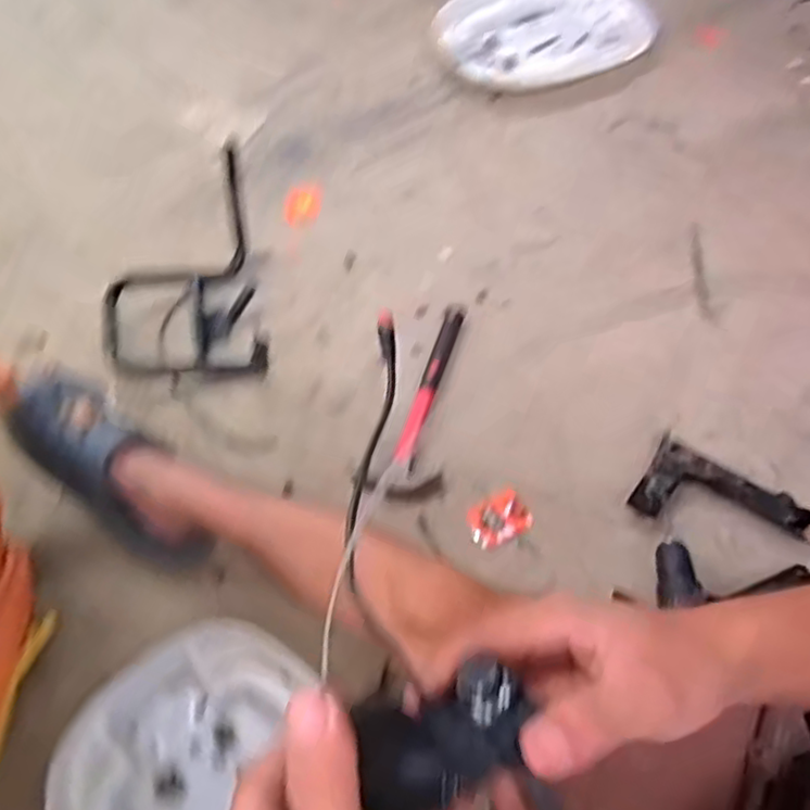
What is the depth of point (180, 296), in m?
0.863
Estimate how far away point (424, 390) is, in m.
0.874
